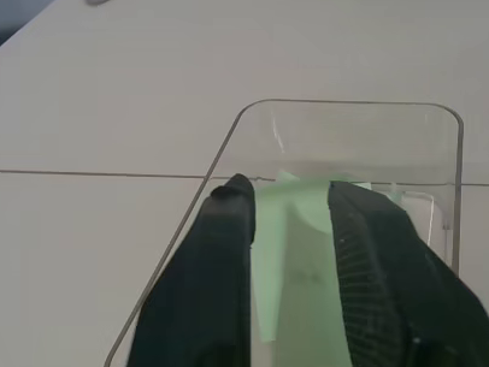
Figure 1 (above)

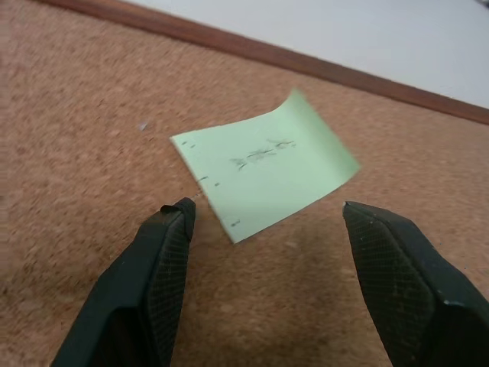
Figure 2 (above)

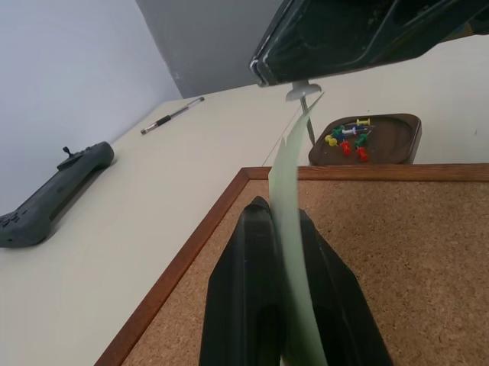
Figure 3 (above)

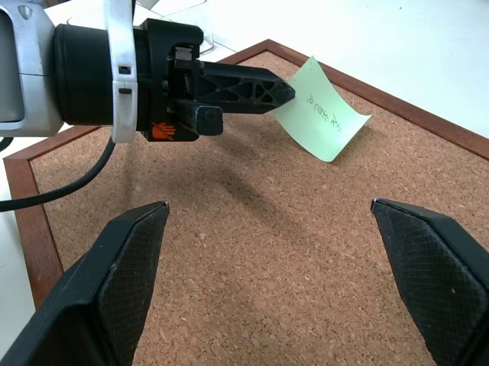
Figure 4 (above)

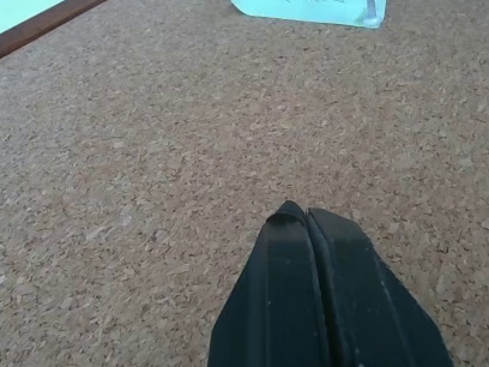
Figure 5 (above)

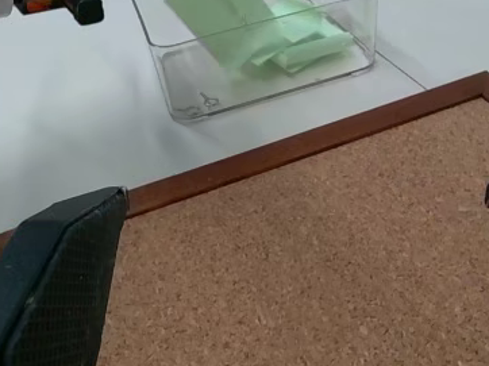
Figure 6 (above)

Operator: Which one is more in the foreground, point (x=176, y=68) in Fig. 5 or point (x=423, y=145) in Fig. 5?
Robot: I'd say point (x=423, y=145) in Fig. 5.
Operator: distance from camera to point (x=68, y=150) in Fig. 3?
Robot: The camera is 54.8 cm from point (x=68, y=150) in Fig. 3.
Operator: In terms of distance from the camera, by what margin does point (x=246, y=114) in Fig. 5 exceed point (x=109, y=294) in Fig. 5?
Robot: 4.3 cm behind.
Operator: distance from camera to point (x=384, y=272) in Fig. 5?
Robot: It's 7.6 cm away.
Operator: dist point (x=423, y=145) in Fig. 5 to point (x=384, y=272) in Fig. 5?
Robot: ~6.7 cm
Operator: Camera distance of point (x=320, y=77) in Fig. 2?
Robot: It's 18.7 cm away.
